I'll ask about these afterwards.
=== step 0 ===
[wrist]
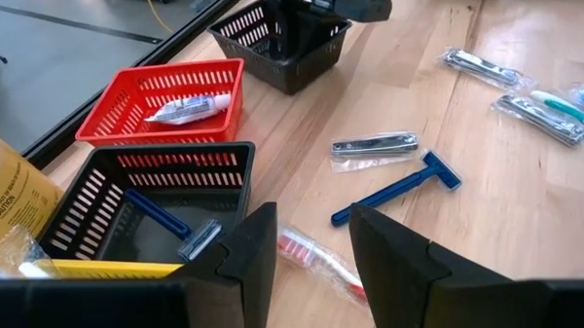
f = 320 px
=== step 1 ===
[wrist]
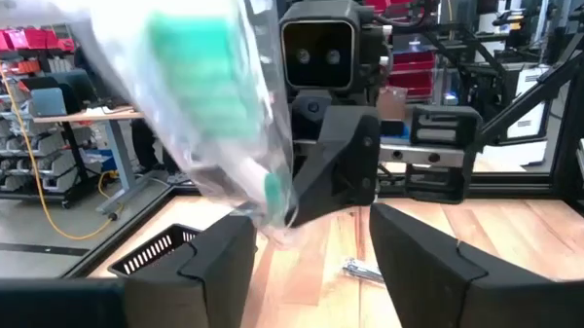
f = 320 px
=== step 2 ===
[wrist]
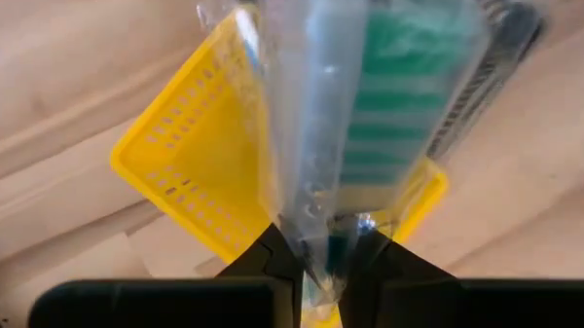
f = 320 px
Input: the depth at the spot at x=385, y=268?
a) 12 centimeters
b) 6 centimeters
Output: b
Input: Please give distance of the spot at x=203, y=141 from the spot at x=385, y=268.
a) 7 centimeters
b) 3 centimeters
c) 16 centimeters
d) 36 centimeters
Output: c
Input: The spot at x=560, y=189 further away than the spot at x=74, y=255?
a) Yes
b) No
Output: a
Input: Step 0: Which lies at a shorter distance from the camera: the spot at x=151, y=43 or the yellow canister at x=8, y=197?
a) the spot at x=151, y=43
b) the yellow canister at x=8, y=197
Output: b
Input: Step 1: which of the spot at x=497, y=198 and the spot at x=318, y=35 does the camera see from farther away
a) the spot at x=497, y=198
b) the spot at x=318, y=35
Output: a
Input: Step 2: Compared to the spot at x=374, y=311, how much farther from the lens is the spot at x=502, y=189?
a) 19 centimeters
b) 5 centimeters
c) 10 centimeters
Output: a
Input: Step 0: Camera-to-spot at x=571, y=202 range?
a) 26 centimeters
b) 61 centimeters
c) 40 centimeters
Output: a
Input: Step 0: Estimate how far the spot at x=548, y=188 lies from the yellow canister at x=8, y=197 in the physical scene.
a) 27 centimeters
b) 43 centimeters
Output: b
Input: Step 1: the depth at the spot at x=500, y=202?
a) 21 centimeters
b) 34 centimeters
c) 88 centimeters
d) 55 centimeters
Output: d
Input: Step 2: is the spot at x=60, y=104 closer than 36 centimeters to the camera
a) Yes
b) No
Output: a
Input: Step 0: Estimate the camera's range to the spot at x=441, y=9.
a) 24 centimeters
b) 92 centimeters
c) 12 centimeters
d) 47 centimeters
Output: d
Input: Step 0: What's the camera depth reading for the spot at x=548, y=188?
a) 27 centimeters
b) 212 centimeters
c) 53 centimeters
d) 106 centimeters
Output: a
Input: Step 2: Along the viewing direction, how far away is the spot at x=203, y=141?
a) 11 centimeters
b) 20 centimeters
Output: b
